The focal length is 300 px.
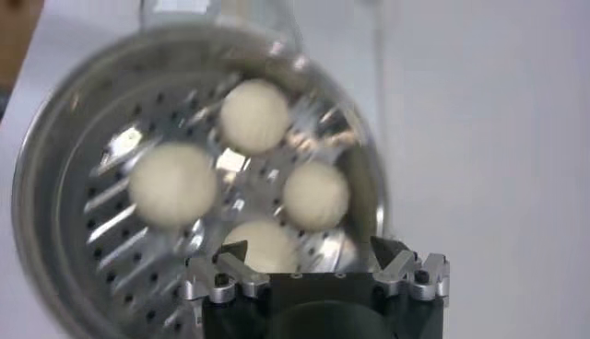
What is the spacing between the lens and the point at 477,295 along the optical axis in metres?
0.43

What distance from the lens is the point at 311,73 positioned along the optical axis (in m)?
0.32

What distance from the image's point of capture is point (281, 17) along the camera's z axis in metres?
0.60

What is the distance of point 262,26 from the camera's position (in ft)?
1.89

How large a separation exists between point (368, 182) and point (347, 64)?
396 millimetres

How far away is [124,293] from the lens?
0.829 feet

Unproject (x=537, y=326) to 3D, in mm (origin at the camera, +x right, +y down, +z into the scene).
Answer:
(296, 186, 370)

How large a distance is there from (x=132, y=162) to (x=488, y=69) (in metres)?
0.52

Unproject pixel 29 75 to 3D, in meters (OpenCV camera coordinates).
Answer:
(-0.351, -0.130, 0.395)

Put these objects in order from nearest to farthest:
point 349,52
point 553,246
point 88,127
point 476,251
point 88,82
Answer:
point 88,82 < point 88,127 < point 553,246 < point 476,251 < point 349,52

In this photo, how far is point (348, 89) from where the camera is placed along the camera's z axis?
0.63 meters

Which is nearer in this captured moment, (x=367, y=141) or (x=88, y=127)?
(x=88, y=127)

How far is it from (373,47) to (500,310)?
1.859ft

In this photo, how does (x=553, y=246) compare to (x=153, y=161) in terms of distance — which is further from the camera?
(x=553, y=246)

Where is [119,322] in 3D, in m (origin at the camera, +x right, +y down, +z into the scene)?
(-0.144, 0.120, 0.244)

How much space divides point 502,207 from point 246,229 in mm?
371

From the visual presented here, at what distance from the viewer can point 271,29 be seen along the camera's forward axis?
0.58m

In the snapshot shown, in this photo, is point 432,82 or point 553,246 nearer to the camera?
point 553,246

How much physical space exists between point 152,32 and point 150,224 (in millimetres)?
165

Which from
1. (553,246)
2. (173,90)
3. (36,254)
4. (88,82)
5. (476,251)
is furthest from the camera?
(476,251)

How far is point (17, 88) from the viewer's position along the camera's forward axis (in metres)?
0.39

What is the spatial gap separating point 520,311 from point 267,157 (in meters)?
0.38

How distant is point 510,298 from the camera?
1.305 ft
